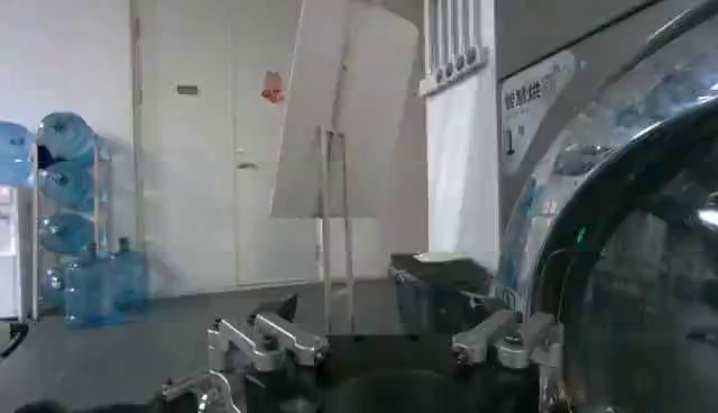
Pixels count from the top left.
**Question:** How far apart are the spot at pixel <445, 260> and the spot at pixel <480, 233> in real space, point to point?
**Answer:** 0.26 m.

**Question:** For this image, determine the depth of the spot at pixel <445, 260>.
**Answer:** 1.93 m.

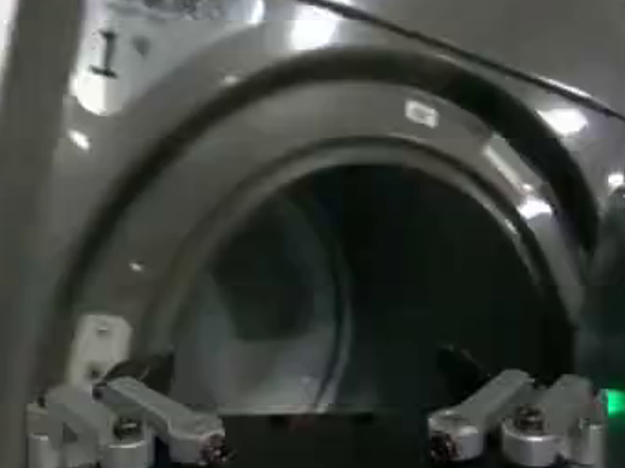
**Question:** How far apart are the spot at pixel <517, 133> and the spot at pixel <264, 129> in real space, point to point?
**Answer:** 0.27 m.

**Question:** For this image, determine the depth of the spot at pixel <526, 59>.
**Answer:** 0.59 m.

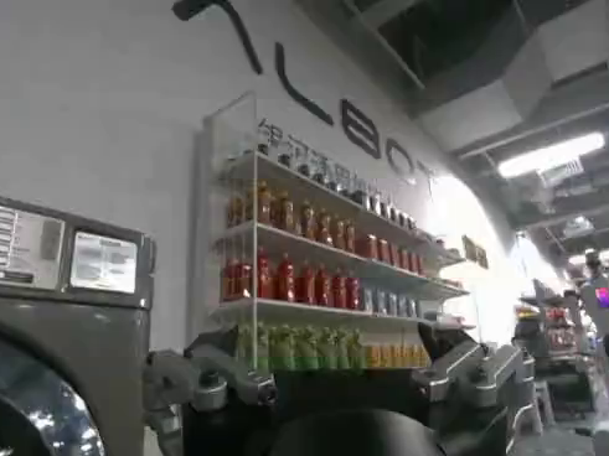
**Question:** How far apart are the spot at pixel <285, 156> and the spot at pixel <354, 181> in real space, point to point?
**Answer:** 0.96 m.

**Question:** For this image, determine the depth of the spot at pixel <304, 155>.
**Answer:** 2.29 m.

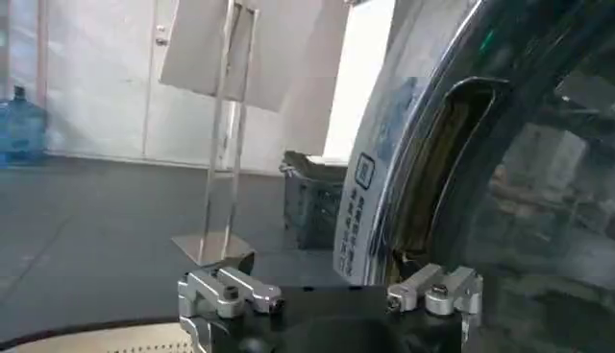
**Question:** For this image, determine the depth of the spot at pixel <319, 228>.
**Answer:** 1.61 m.

